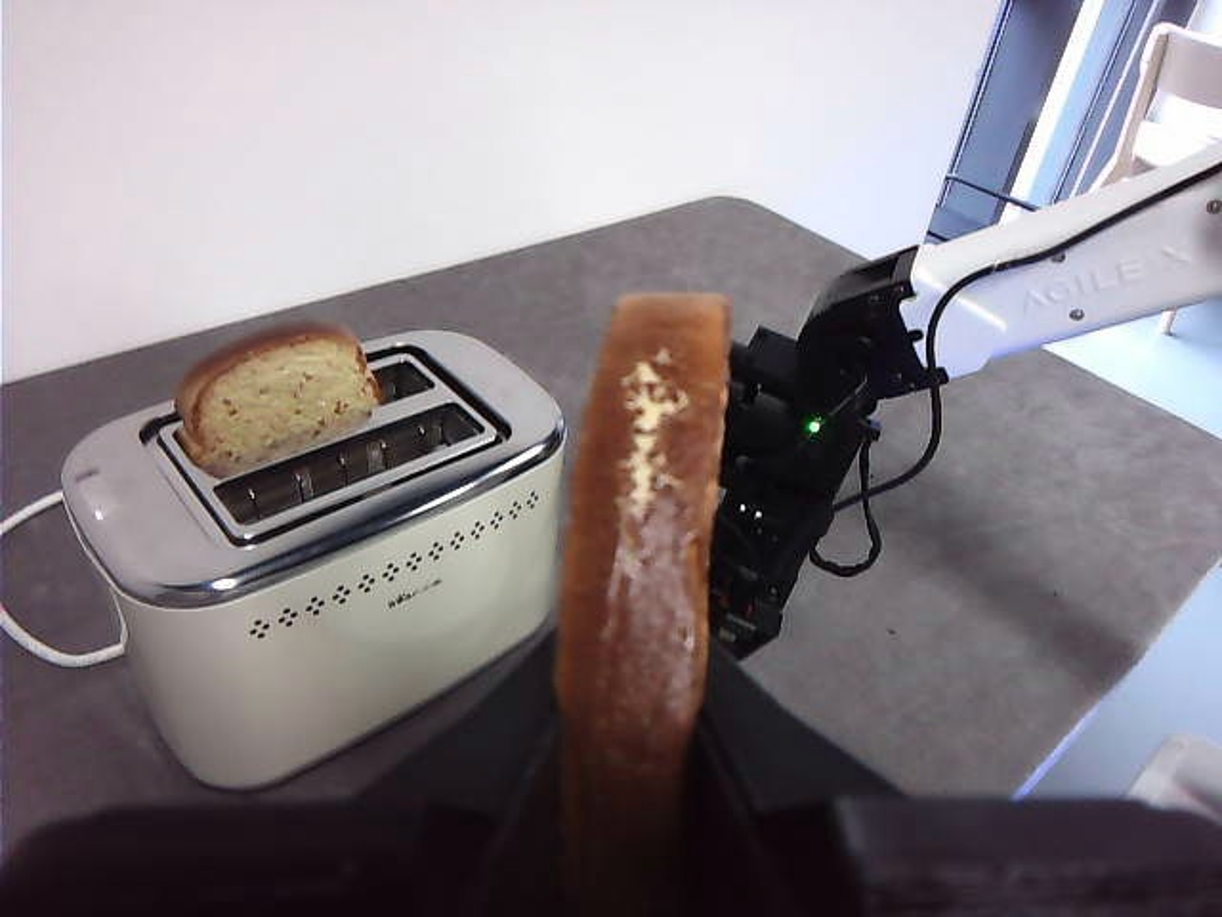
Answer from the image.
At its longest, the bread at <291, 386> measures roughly 99 mm.
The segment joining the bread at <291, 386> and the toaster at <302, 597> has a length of 119 mm.
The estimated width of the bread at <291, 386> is 64 mm.
